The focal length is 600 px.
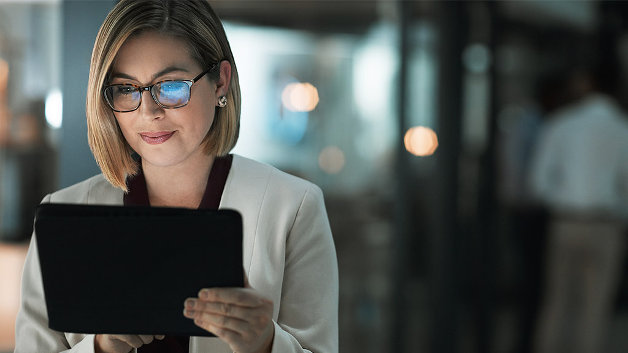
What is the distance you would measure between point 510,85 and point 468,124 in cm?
38

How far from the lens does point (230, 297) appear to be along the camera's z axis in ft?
2.25

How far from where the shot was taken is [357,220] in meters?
4.41

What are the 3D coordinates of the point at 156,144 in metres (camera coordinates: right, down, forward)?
(-0.20, -0.04, 0.78)

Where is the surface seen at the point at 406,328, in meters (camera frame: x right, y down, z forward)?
(0.67, 1.11, 4.40)

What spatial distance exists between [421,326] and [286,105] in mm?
1876

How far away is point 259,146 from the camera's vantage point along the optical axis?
405 cm

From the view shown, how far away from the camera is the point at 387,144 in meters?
4.32

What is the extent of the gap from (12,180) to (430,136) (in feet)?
9.00

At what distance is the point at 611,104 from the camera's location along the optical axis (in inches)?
152

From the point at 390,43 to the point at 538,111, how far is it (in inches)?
43.9

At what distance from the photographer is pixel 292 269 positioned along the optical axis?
847 mm

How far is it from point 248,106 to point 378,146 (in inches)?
39.1

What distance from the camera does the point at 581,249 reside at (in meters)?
4.02

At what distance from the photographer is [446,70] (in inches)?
165

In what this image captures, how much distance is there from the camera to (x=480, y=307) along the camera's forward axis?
171 inches

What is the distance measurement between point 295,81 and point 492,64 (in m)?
1.39

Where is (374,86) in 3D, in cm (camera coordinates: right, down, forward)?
(43, -64, 429)
